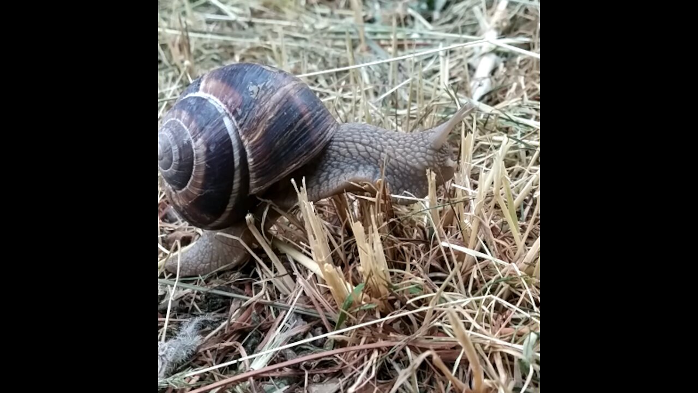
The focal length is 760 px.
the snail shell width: 40 mm
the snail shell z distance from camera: 172 mm
